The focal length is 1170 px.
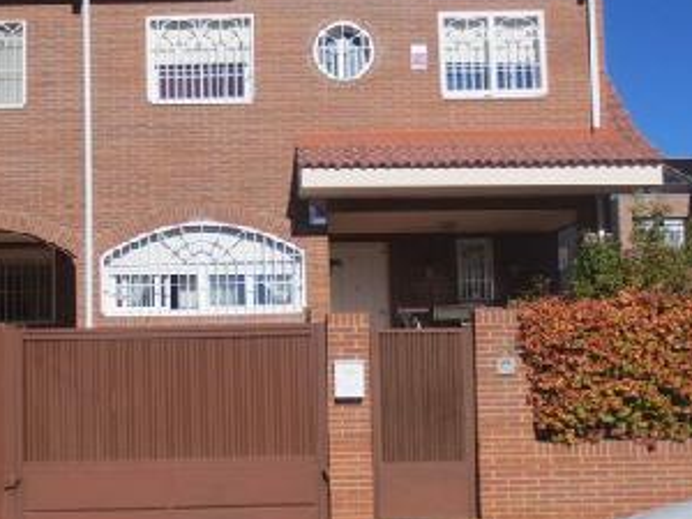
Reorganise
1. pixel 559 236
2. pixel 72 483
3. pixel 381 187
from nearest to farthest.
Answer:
pixel 72 483 < pixel 381 187 < pixel 559 236

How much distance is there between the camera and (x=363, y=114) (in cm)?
1487

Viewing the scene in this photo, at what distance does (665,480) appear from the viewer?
1076 centimetres

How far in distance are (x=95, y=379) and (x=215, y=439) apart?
3.93ft

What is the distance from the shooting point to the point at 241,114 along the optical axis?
14660mm

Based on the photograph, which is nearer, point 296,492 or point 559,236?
point 296,492

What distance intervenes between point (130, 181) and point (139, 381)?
15.2ft

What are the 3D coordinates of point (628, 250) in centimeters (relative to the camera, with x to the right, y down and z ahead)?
(359, -11, 1520)

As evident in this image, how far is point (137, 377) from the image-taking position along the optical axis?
1036 centimetres

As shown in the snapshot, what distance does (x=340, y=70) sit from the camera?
588 inches

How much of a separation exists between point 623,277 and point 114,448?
21.7ft

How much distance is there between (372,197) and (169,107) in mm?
2791

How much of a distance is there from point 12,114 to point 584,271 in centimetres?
729

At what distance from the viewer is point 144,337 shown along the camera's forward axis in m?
10.4

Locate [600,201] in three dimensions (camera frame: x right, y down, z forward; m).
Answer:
(3.17, -0.72, 14.91)

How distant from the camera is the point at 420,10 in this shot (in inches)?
593

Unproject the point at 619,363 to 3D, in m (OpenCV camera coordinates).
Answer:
(2.45, 0.94, 10.71)

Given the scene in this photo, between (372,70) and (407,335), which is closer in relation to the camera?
(407,335)

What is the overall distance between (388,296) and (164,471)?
7.16 metres

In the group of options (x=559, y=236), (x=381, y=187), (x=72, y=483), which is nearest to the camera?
(x=72, y=483)

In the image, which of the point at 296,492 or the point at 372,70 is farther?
the point at 372,70

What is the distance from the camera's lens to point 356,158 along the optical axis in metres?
13.7

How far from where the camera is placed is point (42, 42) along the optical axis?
1459cm
